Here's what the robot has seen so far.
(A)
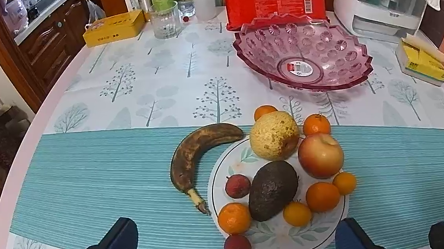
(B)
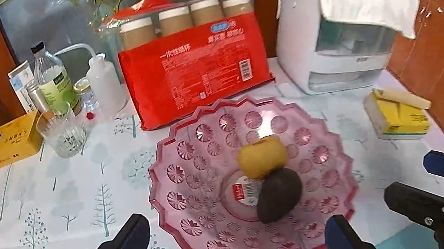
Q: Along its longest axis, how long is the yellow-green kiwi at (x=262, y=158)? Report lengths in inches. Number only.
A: 2.8
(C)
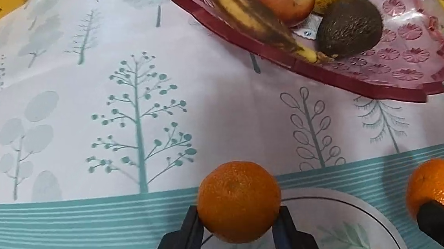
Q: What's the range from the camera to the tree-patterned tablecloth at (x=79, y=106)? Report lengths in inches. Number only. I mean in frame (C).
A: 6.8
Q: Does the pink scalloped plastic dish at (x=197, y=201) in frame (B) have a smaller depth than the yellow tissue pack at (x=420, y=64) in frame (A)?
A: yes
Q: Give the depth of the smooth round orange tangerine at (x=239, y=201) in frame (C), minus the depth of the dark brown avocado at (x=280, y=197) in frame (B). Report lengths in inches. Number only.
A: -8.0
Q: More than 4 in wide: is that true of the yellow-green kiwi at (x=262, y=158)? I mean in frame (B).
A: no
